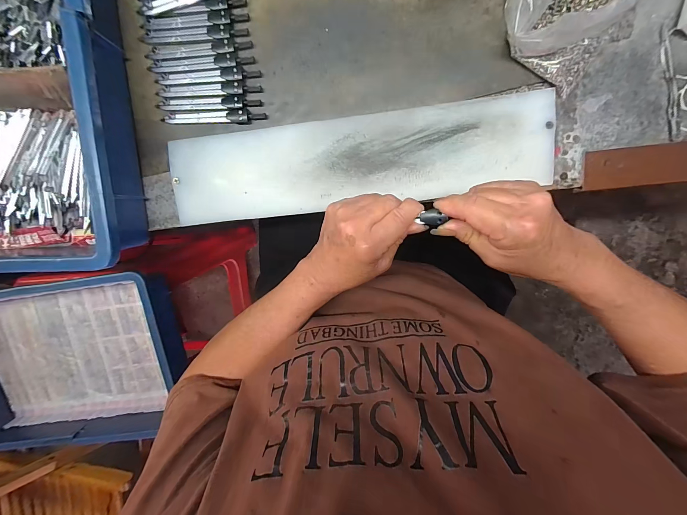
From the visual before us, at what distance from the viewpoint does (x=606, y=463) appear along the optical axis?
0.160m

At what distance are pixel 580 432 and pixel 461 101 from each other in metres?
0.289

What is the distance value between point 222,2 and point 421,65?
0.210 metres

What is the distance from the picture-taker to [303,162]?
31.8cm

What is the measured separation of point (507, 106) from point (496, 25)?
0.078 meters

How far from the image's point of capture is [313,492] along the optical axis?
162mm

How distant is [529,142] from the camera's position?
30.1cm

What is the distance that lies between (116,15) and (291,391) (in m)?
0.405

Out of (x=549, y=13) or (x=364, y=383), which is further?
(x=549, y=13)

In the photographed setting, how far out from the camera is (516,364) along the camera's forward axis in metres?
0.218

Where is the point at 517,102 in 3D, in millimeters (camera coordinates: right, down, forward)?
(173, -155, 295)

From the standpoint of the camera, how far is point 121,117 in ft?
0.985

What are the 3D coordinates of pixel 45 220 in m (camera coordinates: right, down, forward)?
(-0.329, -0.041, 0.328)

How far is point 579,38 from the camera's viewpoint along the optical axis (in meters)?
0.266

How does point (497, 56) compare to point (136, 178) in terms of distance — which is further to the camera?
point (136, 178)

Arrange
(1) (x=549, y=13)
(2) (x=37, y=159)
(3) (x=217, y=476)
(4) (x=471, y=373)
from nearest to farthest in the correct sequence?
1. (3) (x=217, y=476)
2. (4) (x=471, y=373)
3. (1) (x=549, y=13)
4. (2) (x=37, y=159)

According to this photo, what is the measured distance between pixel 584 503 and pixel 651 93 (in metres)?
0.366

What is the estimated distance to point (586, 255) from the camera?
0.731 ft

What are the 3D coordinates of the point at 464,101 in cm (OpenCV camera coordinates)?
(12.2, -15.7, 29.9)

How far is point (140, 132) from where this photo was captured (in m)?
0.332

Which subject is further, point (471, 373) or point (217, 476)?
point (471, 373)

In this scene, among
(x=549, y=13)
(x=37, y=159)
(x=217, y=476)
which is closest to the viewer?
(x=217, y=476)

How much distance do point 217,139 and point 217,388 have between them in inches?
9.98
